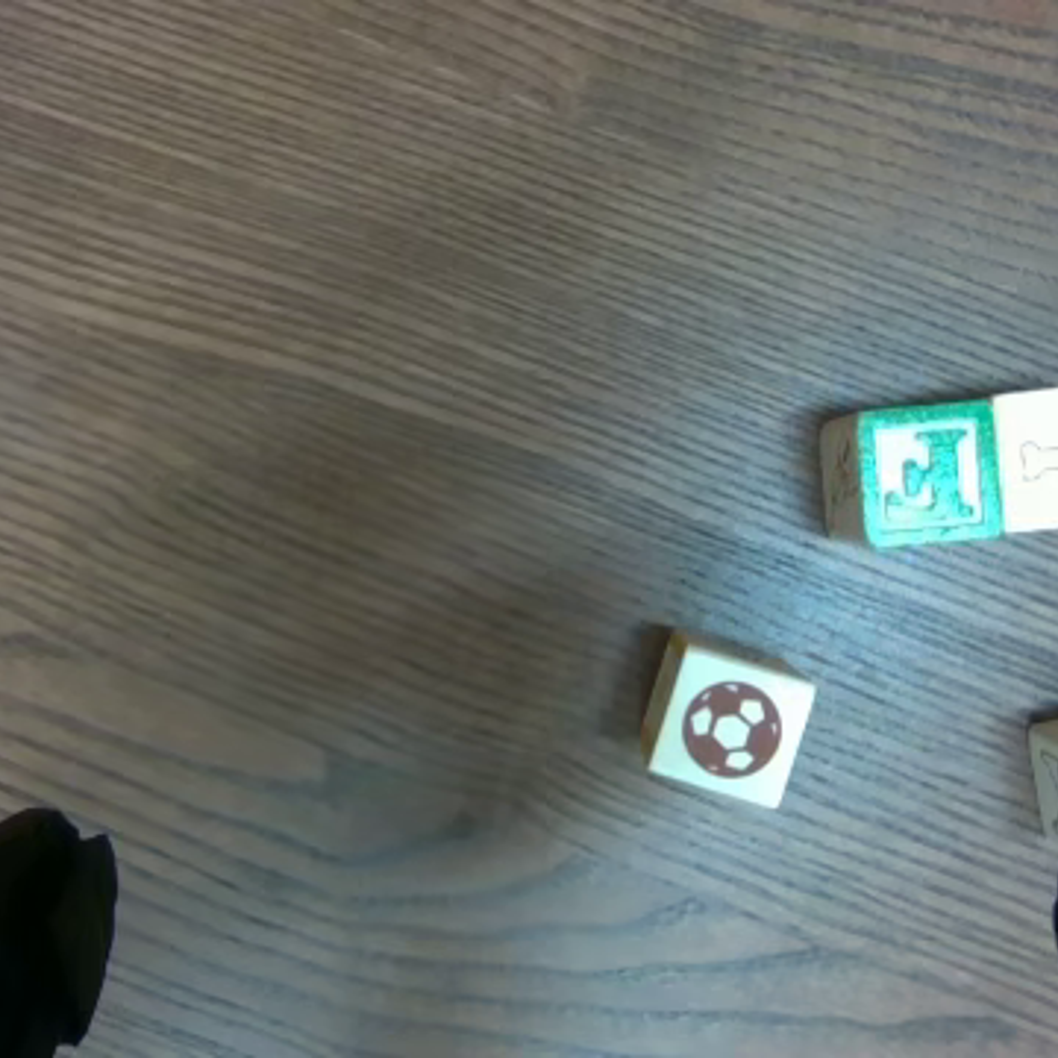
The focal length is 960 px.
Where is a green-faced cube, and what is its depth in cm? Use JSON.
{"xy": [909, 456], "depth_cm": 20.9}
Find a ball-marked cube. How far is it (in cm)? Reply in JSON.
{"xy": [727, 718], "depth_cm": 21.1}
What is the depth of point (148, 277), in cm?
24.1
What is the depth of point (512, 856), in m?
0.24
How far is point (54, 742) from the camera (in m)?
0.24
